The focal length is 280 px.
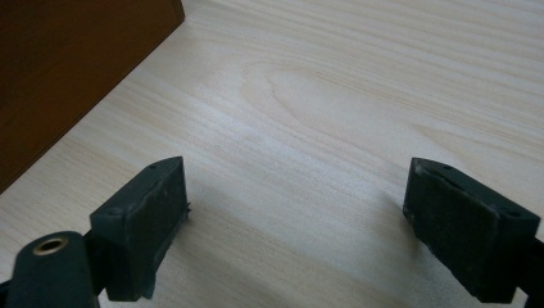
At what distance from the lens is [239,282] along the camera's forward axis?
0.090 metres

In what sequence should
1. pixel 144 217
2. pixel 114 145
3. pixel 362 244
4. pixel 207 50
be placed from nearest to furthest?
1. pixel 144 217
2. pixel 362 244
3. pixel 114 145
4. pixel 207 50

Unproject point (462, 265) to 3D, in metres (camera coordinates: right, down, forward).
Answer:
(0.046, 0.027, 0.067)

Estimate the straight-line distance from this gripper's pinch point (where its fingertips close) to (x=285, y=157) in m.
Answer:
0.006

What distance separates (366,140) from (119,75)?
0.116 m

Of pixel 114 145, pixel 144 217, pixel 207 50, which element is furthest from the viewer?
pixel 207 50

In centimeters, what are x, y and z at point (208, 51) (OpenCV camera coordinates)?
(-3.2, -5.2, 14.3)

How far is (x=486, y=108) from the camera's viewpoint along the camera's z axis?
0.124m

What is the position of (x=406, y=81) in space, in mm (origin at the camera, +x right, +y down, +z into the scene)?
(64, -34, 132)

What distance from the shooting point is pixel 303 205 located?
0.103 metres

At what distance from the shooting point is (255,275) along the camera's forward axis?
0.300 feet

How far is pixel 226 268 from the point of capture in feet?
0.303

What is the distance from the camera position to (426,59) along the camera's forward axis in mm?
139

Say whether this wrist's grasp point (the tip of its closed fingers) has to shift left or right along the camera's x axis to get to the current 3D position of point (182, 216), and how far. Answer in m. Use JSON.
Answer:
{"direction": "left", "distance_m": 0.039}

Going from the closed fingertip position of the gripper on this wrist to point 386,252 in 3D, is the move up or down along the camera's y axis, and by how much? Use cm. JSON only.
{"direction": "down", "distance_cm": 2.7}

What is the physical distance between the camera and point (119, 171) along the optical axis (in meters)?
0.110

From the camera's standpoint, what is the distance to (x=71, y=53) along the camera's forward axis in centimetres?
10.7

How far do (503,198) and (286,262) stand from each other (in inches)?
2.46

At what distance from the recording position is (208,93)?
13.0 cm

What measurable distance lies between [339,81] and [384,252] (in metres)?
0.078

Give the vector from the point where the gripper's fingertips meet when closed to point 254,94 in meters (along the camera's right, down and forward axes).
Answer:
(-0.017, -0.034, 0.017)

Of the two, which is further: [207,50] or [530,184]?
[207,50]

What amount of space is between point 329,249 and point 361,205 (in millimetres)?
20

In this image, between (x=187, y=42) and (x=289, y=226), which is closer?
(x=289, y=226)

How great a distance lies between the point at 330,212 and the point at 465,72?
0.100 meters

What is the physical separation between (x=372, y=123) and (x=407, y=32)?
67 mm

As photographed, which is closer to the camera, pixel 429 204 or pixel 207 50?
pixel 429 204
